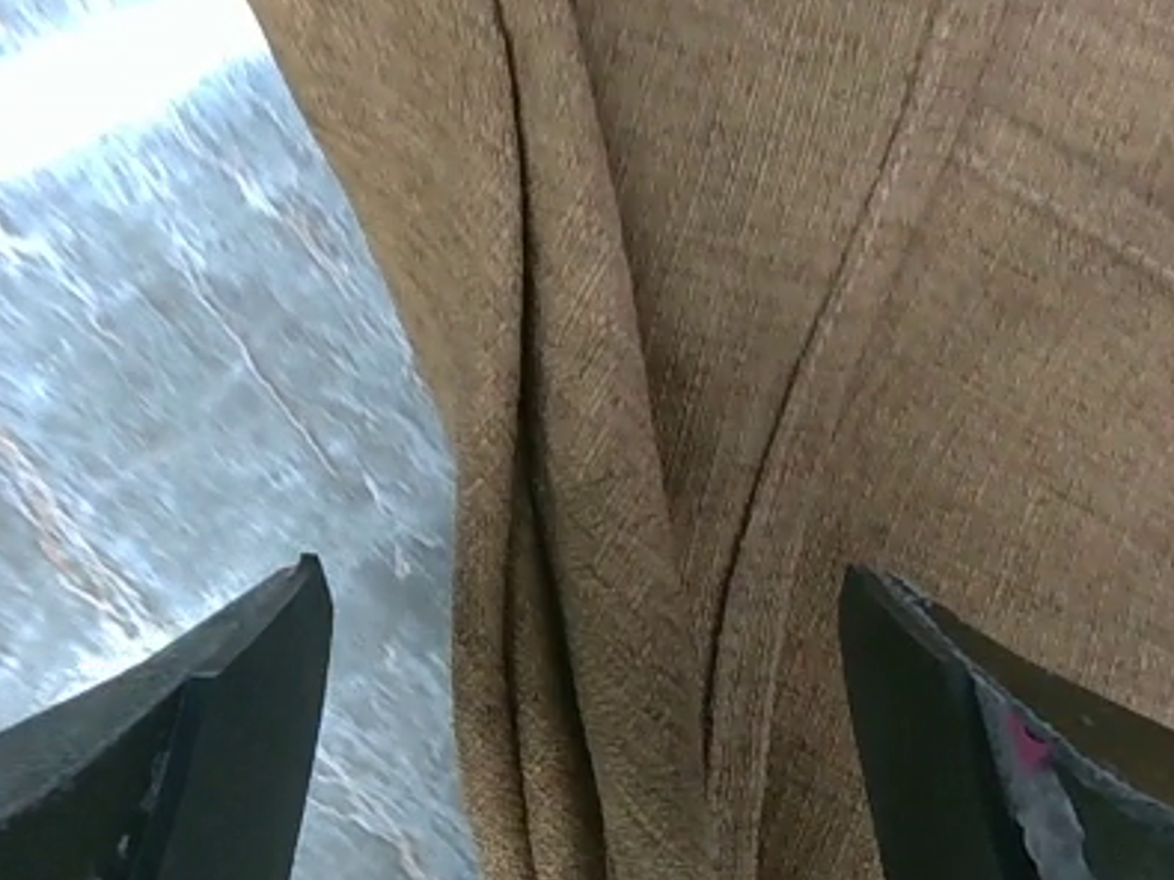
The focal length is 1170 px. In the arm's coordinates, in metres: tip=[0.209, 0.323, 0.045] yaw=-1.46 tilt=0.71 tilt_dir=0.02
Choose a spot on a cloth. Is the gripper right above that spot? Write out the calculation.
Cloth: pixel (970, 156)
Going straight down, the gripper lands at: (577, 575)
Gap right in the image ≈ 0.061 m
Gap up in the image ≈ 0.057 m
Image right, in the arm's axes = (cos(yaw), sin(yaw)) = (cos(-1.46), sin(-1.46)) = (0.111, -0.994)
Image up, in the arm's axes = (-sin(yaw), cos(yaw)) = (0.994, 0.111)
Move = gap right · image right + gap up · image up = 0.061 · (0.111, -0.994) + 0.057 · (0.994, 0.111) = (0.063, -0.054) m
Goal = tip + move = (0.209, 0.323) + (0.063, -0.054) = (0.272, 0.269) m
Length of the move = √(0.063² + (-0.054)²) = 0.083 m
Lined up (within 0.02 m)? 0.083 ≥ 0.02, so no
